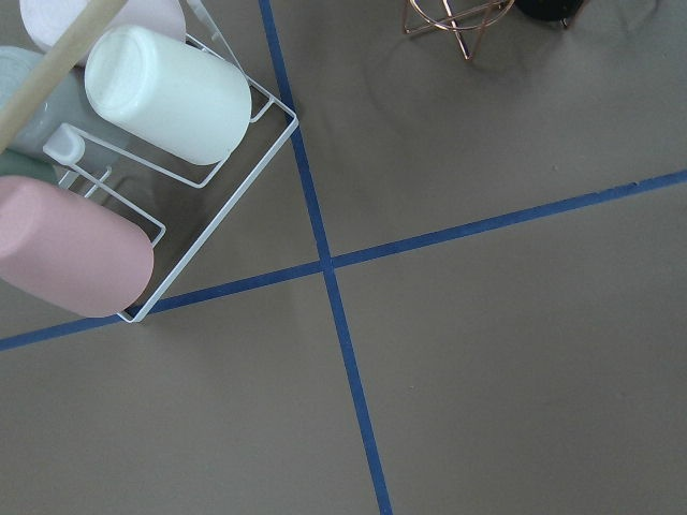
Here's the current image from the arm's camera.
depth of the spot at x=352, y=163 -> Around 43.1 cm.
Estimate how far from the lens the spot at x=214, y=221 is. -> Around 43.1 cm.
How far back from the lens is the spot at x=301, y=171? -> Around 43.3 cm.
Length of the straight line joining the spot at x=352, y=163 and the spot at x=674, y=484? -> Around 36.6 cm.
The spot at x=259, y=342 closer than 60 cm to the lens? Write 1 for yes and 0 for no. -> 1
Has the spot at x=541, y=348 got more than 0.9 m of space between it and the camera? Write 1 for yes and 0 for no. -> 0
